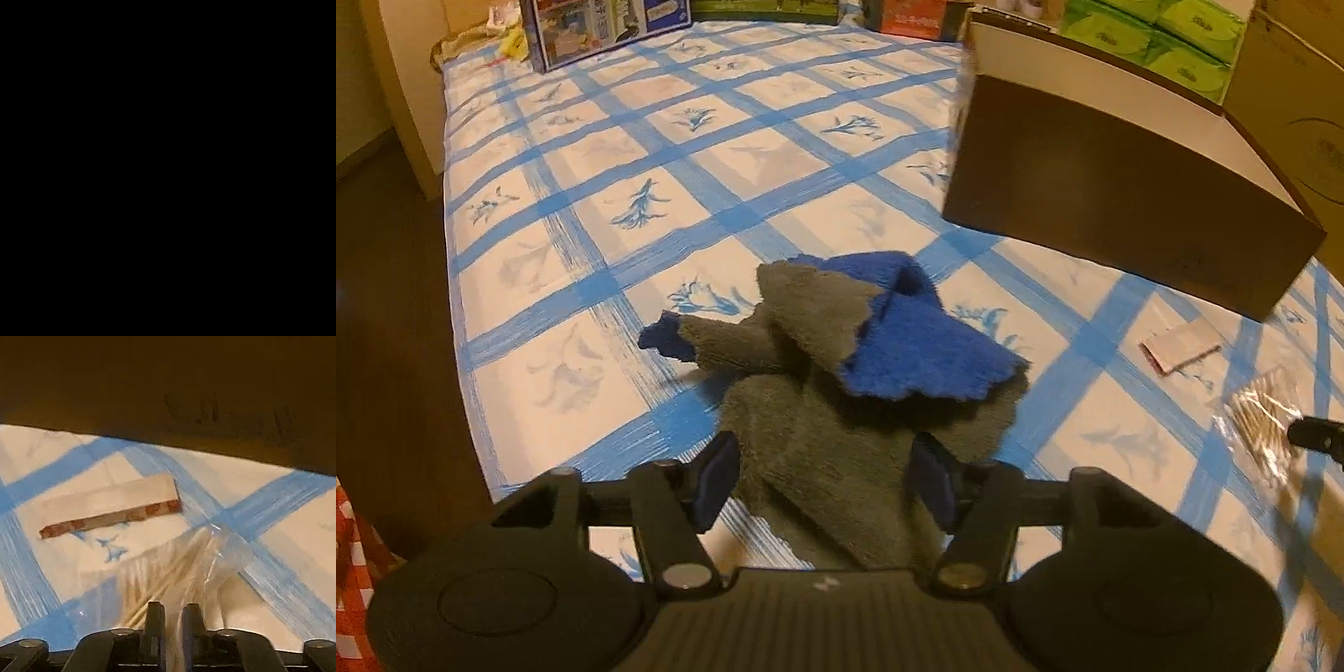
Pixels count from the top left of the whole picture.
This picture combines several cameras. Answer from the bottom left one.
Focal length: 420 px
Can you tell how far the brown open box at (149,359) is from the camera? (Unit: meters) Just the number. 0.249
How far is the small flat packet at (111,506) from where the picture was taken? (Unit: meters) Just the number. 0.254
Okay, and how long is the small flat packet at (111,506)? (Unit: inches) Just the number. 3.5
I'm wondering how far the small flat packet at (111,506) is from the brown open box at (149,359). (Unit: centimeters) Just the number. 9.4
